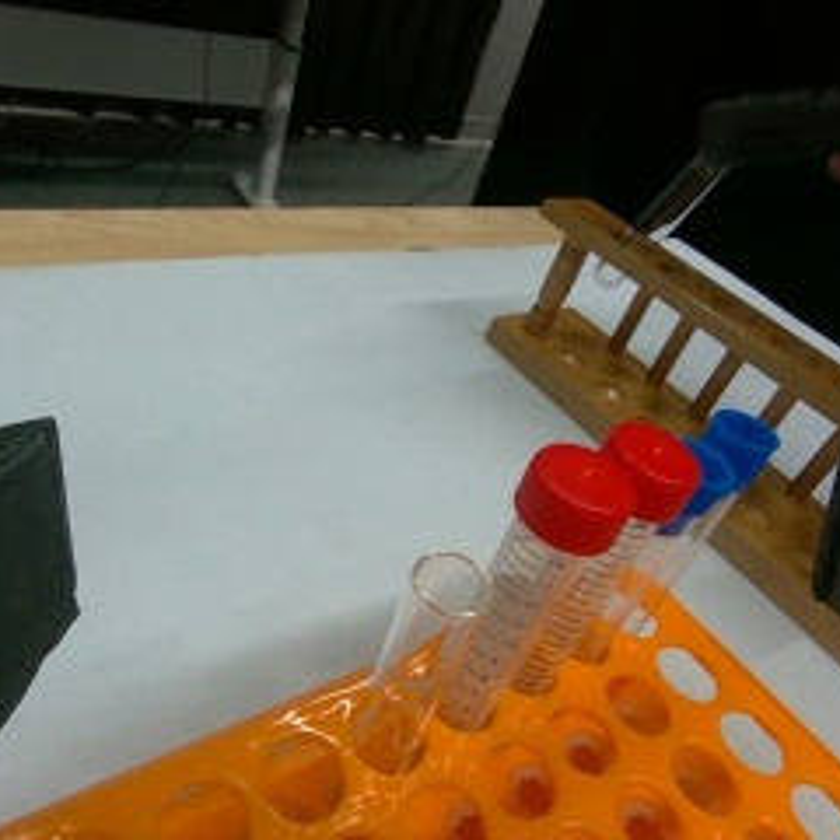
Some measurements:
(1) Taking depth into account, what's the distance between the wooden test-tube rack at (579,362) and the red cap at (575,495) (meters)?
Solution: My estimate is 0.283 meters.
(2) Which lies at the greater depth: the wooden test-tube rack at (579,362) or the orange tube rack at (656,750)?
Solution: The wooden test-tube rack is farther.
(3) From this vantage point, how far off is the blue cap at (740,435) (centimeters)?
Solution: Close to 18.2 centimeters.
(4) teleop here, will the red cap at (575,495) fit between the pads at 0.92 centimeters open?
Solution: No.
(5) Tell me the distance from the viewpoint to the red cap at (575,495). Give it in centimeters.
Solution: Estimated at 13.6 centimeters.
